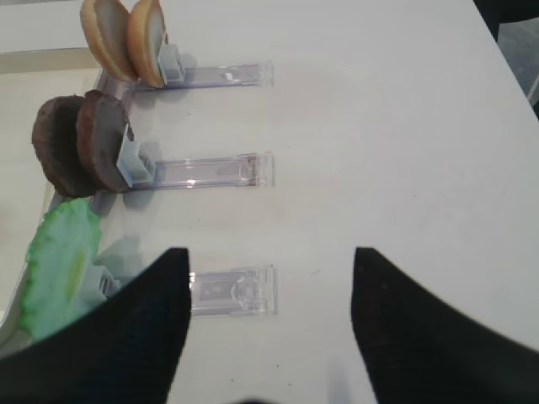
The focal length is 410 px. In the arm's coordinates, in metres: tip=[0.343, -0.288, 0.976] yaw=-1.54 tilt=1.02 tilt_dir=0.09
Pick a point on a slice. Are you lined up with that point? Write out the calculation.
Slice: pixel (104, 17)
Going straight down, the gripper lands at: (294, 399)
Gap right in the picture: about -0.161 m
Gap up in the picture: about 0.299 m
Picture right, in the arm's axes = (cos(yaw), sin(yaw)) = (cos(-1.54), sin(-1.54)) = (0.031, -1.000)
Picture up, in the arm's axes = (-sin(yaw), cos(yaw)) = (1.000, 0.031)
Move = gap right * picture right + gap up * picture up = -0.161 * (0.031, -1.000) + 0.299 * (1.000, 0.031) = (0.294, 0.170) m
Goal = tip + move = (0.343, -0.288) + (0.294, 0.170) = (0.637, -0.118) m
Length of the move = sqrt(0.294^2 + 0.170^2) = 0.340 m
Lined up (within 0.02 m)? 0.340 >= 0.02, so no
